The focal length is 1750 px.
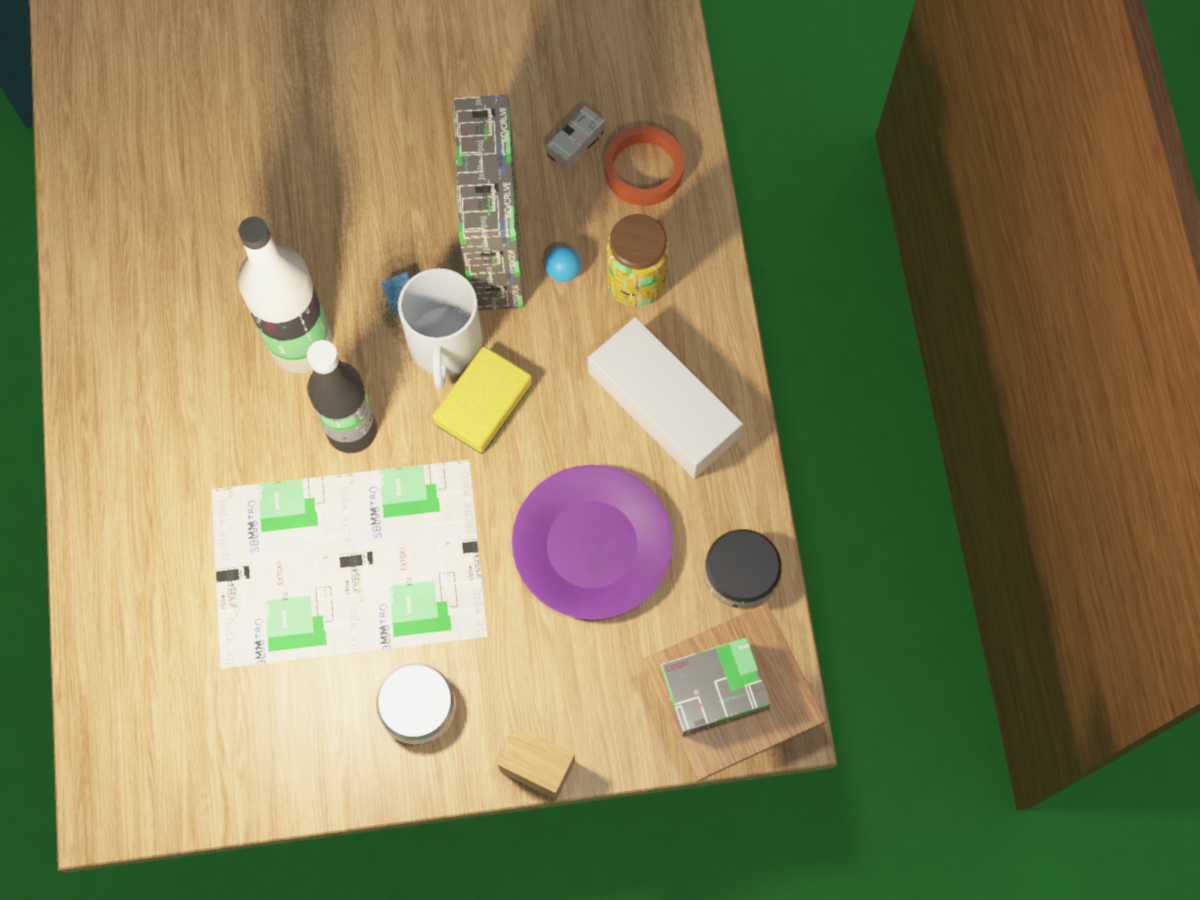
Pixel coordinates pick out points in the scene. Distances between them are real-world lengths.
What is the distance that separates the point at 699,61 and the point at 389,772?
95.5 centimetres

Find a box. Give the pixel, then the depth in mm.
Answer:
[714, 686], 1785 mm

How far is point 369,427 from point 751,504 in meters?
0.444

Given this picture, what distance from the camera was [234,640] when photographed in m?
1.950

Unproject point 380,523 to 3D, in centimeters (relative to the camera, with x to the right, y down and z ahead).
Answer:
(-25.0, 8.4, 199.4)

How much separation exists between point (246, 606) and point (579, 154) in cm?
67.6

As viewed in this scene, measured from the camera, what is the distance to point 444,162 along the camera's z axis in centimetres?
214.6

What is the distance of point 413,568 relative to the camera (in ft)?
6.487

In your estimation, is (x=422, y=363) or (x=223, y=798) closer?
(x=223, y=798)

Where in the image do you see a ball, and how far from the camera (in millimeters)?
(563, 264), 2056 millimeters

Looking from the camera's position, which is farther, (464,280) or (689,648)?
(464,280)

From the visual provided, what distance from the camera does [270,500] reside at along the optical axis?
2003mm

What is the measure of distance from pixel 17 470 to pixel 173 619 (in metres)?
0.884

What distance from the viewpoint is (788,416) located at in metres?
2.746

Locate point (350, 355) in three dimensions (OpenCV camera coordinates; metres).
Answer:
(-0.294, -0.111, 2.062)

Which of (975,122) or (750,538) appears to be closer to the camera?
(750,538)

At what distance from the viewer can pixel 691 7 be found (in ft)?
7.277

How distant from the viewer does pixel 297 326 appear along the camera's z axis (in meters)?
1.936

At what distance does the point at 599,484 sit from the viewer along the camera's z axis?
6.554ft
